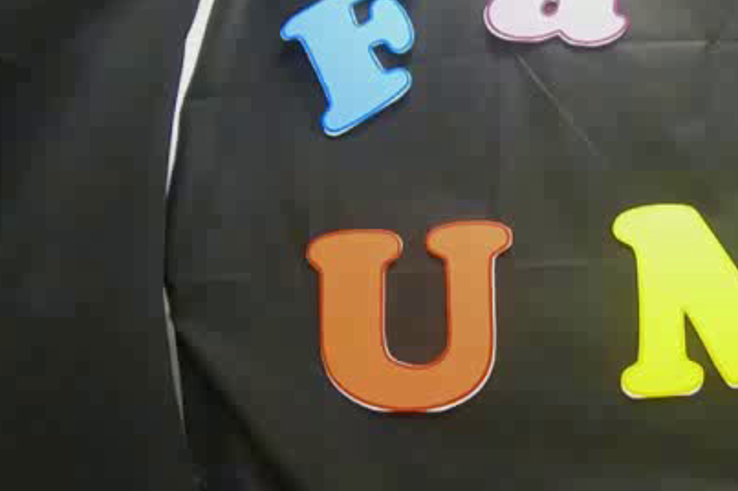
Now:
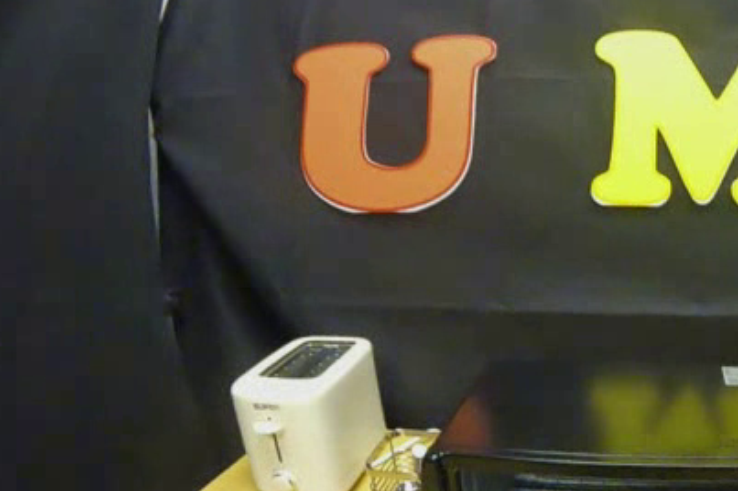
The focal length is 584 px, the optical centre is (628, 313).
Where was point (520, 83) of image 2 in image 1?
[539, 272]
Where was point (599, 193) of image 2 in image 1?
[630, 386]
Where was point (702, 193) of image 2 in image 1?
[736, 376]
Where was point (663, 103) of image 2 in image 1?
[688, 284]
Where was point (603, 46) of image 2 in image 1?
[620, 226]
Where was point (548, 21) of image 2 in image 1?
[561, 199]
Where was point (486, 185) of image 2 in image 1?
[513, 383]
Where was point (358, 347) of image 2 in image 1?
out of view
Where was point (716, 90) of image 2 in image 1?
out of view
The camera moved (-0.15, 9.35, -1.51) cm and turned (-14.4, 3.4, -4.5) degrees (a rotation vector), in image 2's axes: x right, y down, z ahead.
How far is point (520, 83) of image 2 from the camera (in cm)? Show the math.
Same point in image 1: (539, 272)
Lens distortion: too large to triangulate
Depth by eye ≈ 73.9 cm
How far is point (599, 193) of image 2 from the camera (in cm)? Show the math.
Same point in image 1: (630, 386)
Lens distortion: too large to triangulate
Depth by eye ≈ 78.2 cm
